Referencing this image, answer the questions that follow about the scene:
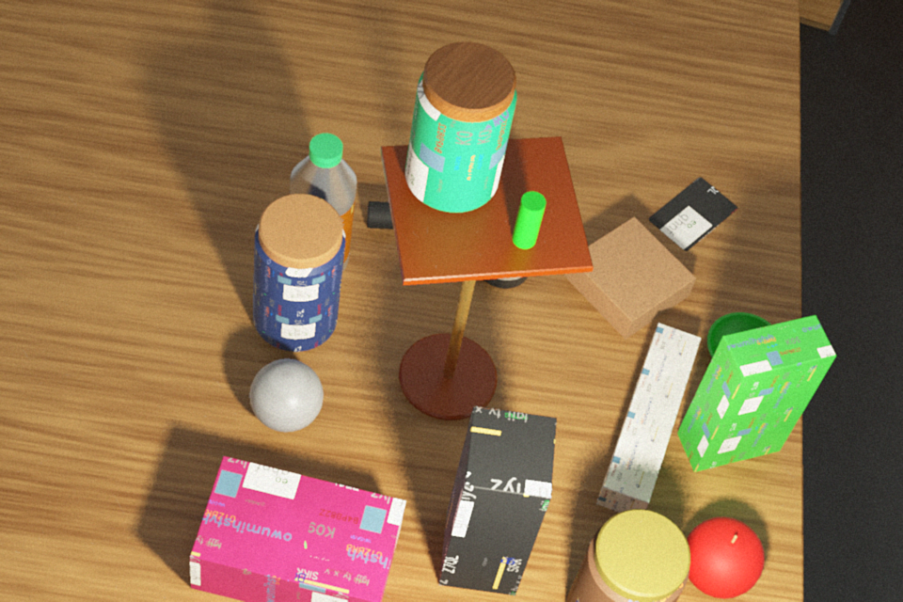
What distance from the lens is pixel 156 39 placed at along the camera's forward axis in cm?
177.1

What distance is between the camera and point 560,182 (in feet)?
4.501

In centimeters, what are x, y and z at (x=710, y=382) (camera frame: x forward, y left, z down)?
(147.6, -23.1, 7.2)

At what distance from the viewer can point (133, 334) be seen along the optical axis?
1.570 m

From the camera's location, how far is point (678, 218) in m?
1.718

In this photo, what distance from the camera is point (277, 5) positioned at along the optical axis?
181.7 centimetres

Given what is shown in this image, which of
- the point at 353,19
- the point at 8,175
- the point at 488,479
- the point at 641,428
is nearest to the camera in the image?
the point at 488,479

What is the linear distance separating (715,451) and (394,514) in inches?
12.33

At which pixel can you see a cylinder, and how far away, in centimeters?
(529, 219), 129.8 centimeters

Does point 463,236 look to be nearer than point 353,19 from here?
Yes

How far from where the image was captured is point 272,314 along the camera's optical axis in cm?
152.9

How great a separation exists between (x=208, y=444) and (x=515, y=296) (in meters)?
0.341

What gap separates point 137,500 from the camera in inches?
58.15

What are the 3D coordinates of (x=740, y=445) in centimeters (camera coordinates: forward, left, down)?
(153.6, -26.8, 13.4)

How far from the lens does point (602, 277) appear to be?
1626 mm

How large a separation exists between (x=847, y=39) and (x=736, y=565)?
1627 mm

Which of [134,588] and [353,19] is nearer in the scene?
[134,588]

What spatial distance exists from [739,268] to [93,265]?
2.120 ft
